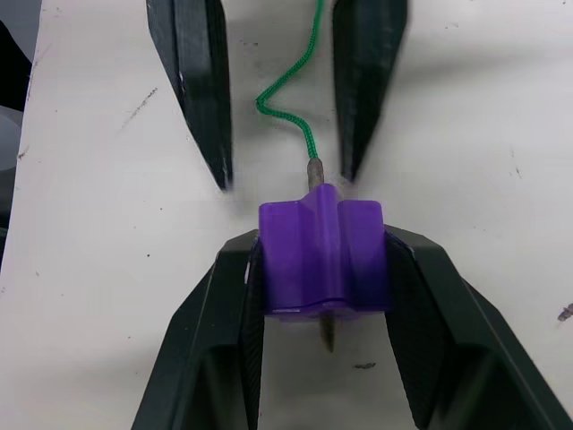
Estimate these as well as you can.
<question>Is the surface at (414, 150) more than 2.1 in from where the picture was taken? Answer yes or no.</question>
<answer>Yes.</answer>
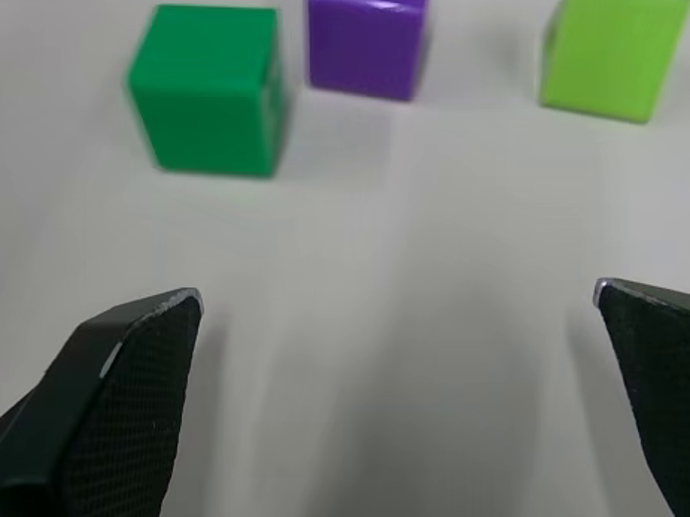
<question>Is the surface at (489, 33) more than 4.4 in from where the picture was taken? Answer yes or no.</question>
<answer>Yes.</answer>
